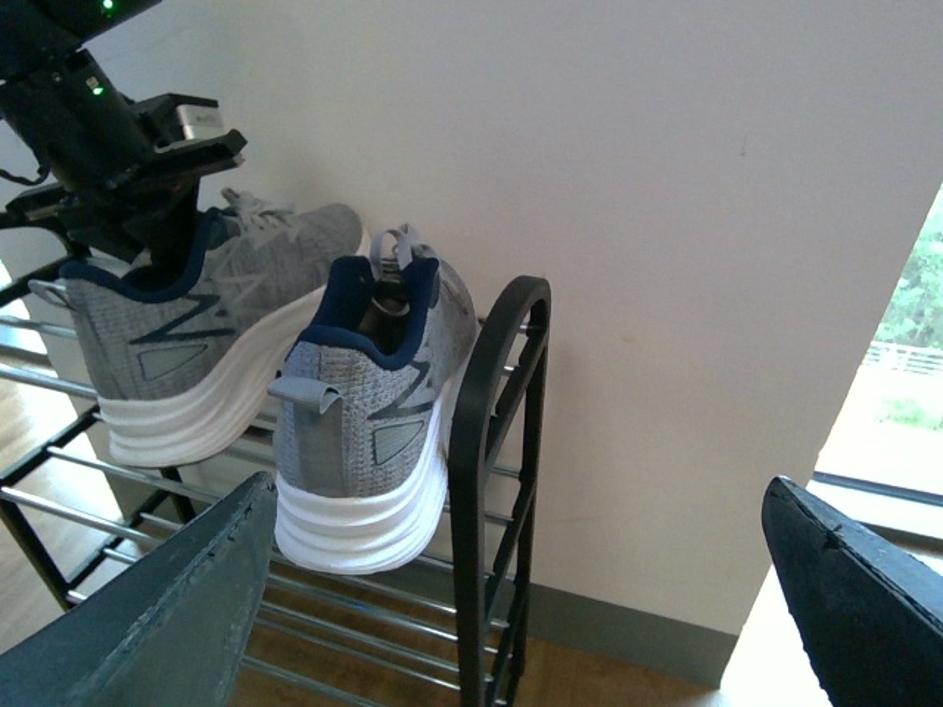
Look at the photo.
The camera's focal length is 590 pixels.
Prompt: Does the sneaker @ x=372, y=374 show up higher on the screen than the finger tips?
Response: Yes

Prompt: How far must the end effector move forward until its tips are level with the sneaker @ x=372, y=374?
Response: Approximately 14.0 centimetres

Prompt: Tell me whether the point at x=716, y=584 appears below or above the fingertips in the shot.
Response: Below

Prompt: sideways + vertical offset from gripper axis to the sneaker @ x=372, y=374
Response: 5.1 centimetres to the left, 6.2 centimetres down

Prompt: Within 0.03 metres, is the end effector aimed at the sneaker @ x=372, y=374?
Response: No

